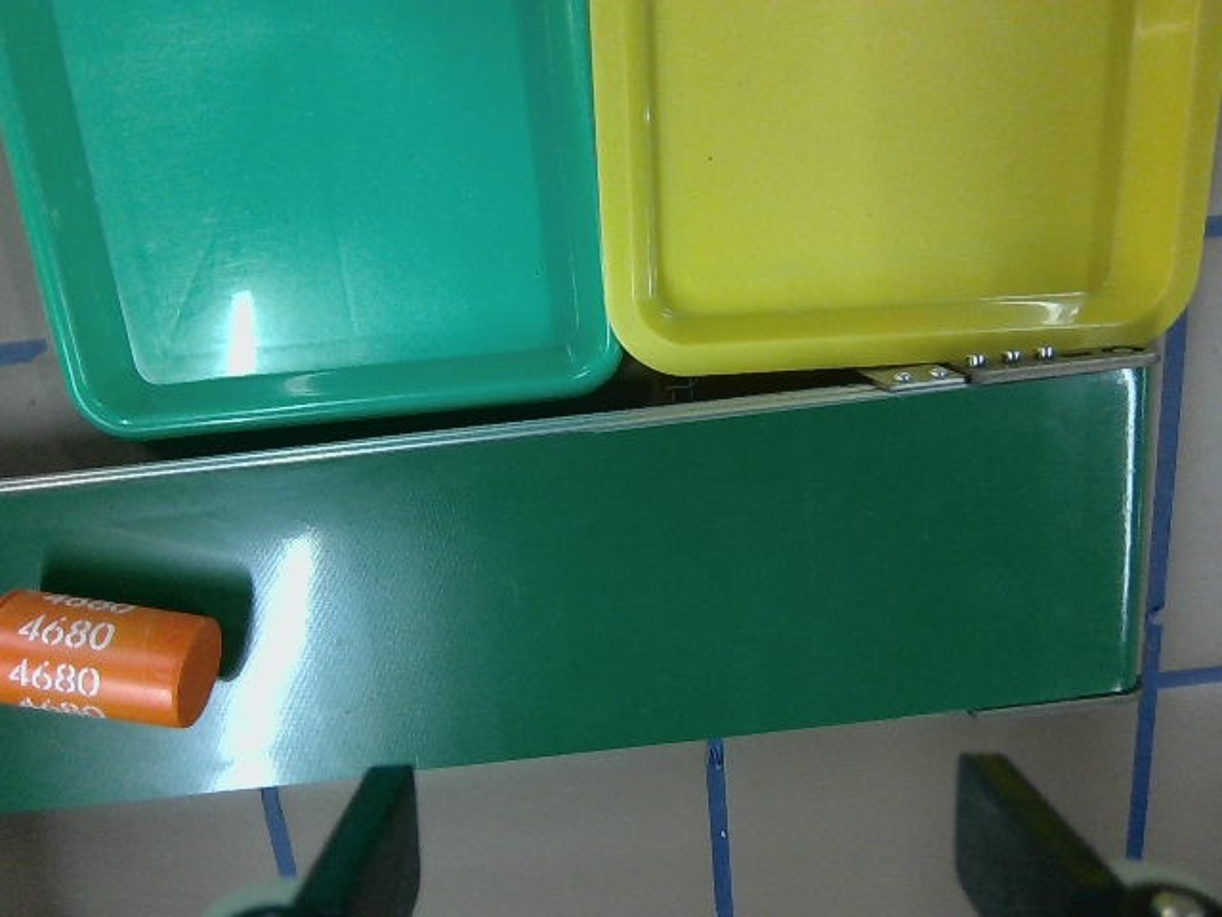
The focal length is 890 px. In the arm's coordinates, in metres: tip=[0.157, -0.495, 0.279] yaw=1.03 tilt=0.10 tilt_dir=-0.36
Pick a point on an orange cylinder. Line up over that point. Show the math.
Orange cylinder: at (86, 658)
Where the gripper would land: (634, 492)
Offset right in the image ~ -0.221 m
Offset up in the image ~ -0.054 m
Image right, in the arm's axes = (cos(yaw), sin(yaw)) = (cos(1.03), sin(1.03)) = (0.515, 0.857)
Image up, in the arm's axes = (-sin(yaw), cos(yaw)) = (-0.857, 0.515)
Move = offset right * image right + offset up * image up = -0.221 * (0.515, 0.857) + (-0.054) * (-0.857, 0.515) = (-0.068, -0.217) m
Target = tip + move = (0.157, -0.495) + (-0.068, -0.217) = (0.089, -0.712) m
Distance to move = sqrt((-0.068)**2 + (-0.217)**2) = 0.227 m
Lined up before the move (within 0.02 m)? 0.227 >= 0.02, so no
